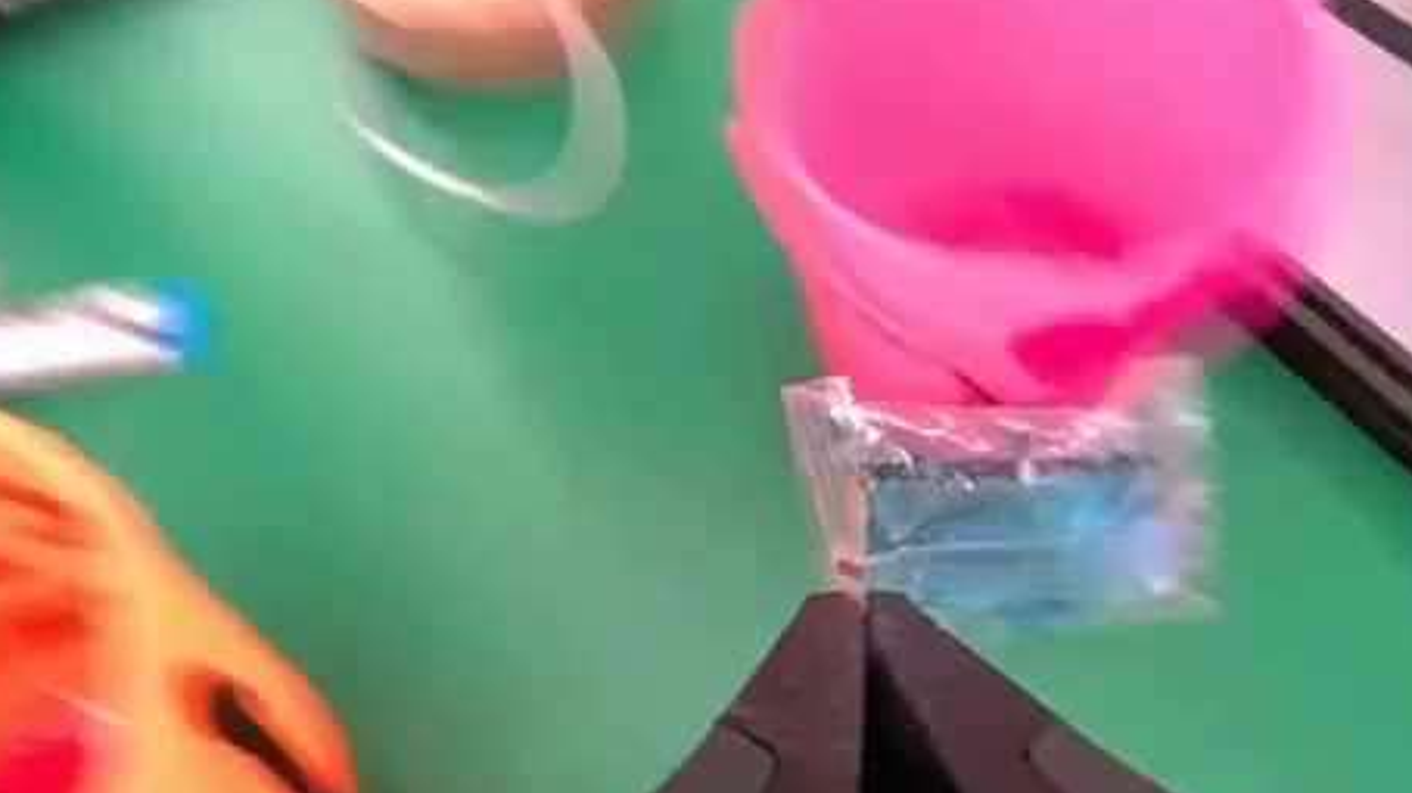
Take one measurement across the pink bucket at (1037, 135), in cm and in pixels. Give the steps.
Actual span ≈ 14.0 cm
Opposite edges: (741, 166), (1329, 166)
Span in pixels = 1329 − 741 = 588 px
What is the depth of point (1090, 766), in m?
0.070
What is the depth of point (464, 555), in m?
0.332
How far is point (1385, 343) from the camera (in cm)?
32.9
